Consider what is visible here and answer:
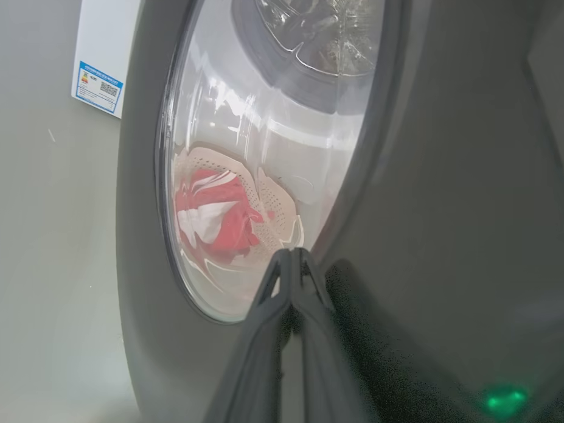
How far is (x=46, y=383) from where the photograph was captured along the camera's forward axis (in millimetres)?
465

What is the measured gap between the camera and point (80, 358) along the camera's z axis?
0.502 metres

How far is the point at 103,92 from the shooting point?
492 millimetres

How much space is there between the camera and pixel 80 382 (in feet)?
1.611
